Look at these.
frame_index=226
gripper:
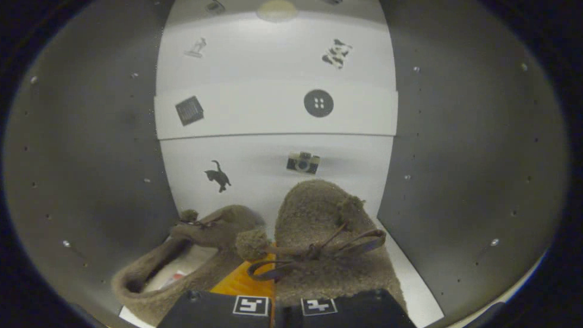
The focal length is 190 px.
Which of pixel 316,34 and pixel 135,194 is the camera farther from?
pixel 316,34
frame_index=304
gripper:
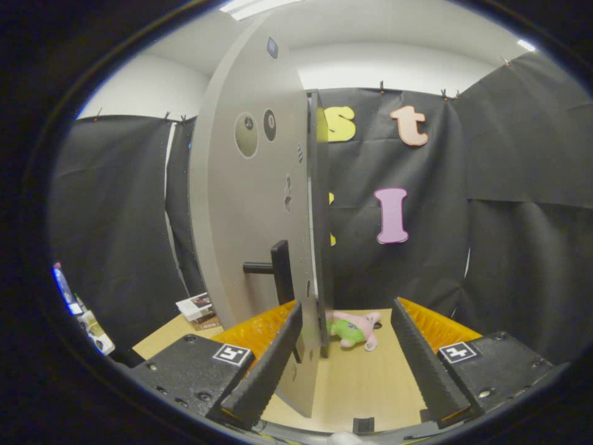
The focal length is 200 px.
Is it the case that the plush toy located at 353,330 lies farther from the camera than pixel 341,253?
No
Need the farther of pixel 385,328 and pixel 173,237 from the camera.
pixel 173,237
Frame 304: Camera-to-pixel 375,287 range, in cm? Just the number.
98.1
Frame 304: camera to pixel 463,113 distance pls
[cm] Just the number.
60.0
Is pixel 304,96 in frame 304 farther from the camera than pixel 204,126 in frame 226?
Yes
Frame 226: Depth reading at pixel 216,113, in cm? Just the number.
25.4
